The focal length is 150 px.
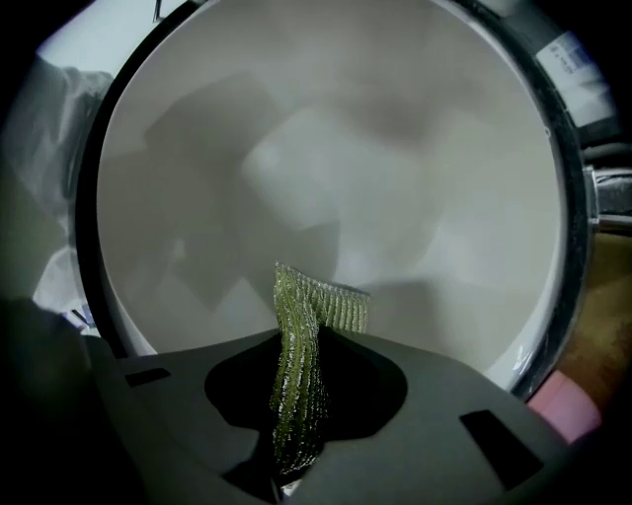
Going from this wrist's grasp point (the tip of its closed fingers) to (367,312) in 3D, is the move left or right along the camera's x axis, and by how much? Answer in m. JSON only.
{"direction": "right", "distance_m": 0.055}

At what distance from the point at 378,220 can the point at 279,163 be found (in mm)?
94

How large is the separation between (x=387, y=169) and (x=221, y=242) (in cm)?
15.1

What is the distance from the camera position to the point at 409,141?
0.326 ft

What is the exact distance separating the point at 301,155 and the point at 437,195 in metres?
0.119

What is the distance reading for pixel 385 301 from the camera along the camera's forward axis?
0.110 meters

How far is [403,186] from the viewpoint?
0.106 meters

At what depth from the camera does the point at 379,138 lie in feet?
0.341

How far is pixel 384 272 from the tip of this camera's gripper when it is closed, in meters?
0.074

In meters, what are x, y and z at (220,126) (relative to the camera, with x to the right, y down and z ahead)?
(-0.089, -0.121, 0.104)

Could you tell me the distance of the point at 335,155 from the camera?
11.1cm

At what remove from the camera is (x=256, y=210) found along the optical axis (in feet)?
0.377

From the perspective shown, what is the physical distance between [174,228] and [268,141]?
0.119 metres

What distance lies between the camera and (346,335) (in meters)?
0.087

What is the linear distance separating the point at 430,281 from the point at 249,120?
20.8 cm

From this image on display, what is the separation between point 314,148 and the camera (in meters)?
0.111

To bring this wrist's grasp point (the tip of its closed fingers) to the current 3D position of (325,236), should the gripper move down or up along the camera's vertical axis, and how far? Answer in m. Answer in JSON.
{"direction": "up", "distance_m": 0.066}

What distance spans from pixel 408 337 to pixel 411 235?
0.085 meters

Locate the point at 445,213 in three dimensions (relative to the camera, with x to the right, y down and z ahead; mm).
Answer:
(109, -32, 97)

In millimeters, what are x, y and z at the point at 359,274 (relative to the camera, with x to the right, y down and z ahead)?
(37, 18, 113)

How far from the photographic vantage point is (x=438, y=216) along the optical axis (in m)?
0.099

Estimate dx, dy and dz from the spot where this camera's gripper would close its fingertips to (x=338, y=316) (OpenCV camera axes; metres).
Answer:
(0.027, -0.002, 0.007)
